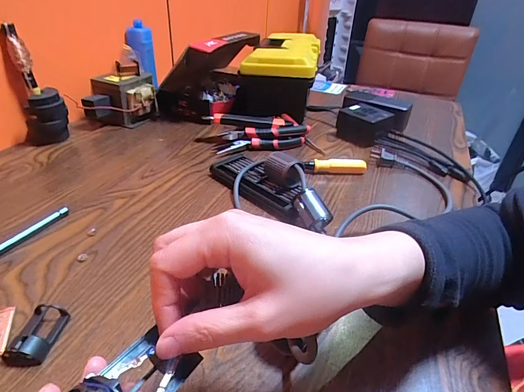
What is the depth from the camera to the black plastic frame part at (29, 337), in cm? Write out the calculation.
Opposite edges: (59, 306), (14, 366)
True span across the line of sight: about 5.9 cm
Span in the image = sqrt((59 - 14)^2 + (366 - 306)^2) = 75 px
Focal length: about 340 px
Depth = focal length * true span / span in the image = 340 * 5.9 / 75 = 26.7 cm
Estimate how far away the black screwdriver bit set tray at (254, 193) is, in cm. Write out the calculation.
Opposite edges: (209, 167), (299, 216)
True span across the line of sight: about 14.4 cm
Span in the image = sqrt((299 - 209)^2 + (216 - 167)^2) = 102 px
Depth = focal length * true span / span in the image = 340 * 14.4 / 102 = 48.0 cm
